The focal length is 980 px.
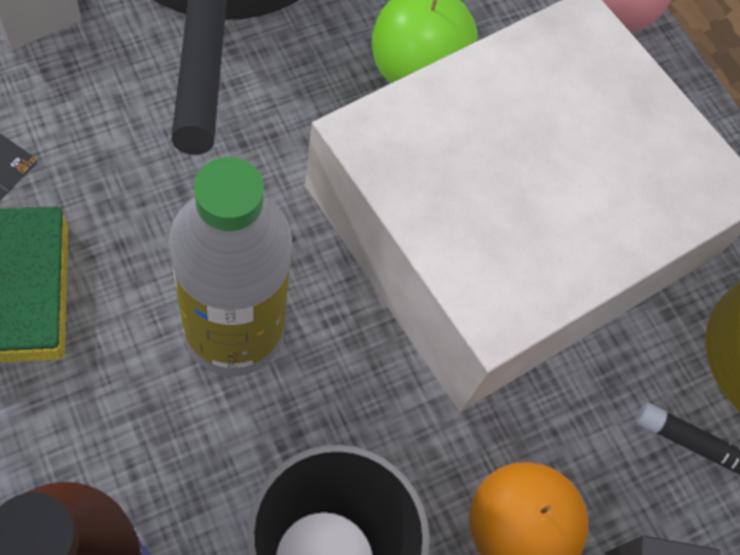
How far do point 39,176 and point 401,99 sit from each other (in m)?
0.230

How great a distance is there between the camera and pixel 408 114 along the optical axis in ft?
1.839

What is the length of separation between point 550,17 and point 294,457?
12.47 inches

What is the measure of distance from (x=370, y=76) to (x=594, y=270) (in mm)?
217

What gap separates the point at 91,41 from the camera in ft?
2.116

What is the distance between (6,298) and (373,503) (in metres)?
0.234

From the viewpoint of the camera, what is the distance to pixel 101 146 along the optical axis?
614 millimetres

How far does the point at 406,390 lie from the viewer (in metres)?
0.571

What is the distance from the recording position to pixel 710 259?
0.628 meters

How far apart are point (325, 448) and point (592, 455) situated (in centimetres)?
18.7

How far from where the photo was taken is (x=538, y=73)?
58.2 centimetres

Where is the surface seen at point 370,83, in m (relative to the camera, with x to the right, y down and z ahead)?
(0.000, -0.130, 0.656)

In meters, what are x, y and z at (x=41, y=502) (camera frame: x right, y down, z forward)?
(-0.115, 0.079, 0.338)

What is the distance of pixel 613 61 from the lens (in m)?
0.592

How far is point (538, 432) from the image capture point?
57.0cm

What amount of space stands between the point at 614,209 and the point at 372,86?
19.2cm

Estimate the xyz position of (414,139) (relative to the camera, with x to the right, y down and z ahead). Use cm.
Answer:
(2.5, -7.7, 55.4)

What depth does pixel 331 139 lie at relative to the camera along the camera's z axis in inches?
21.57
